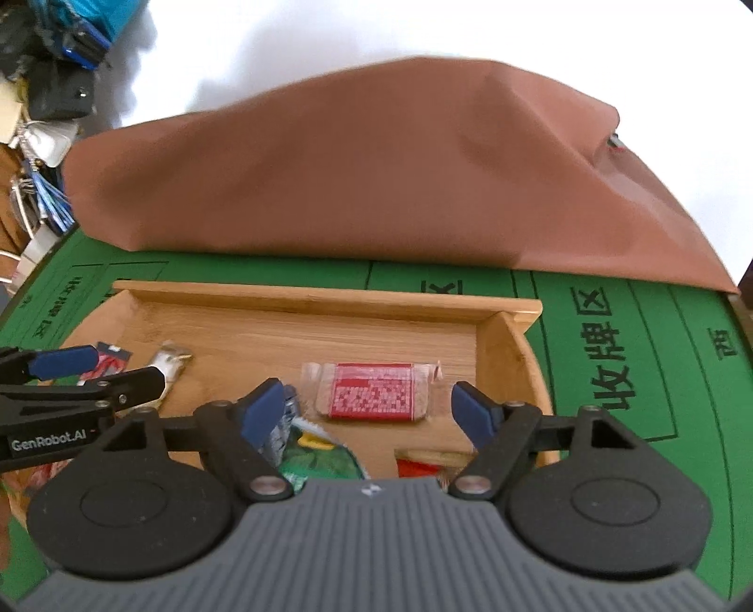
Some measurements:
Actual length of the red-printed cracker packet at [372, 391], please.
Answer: 7.8 cm
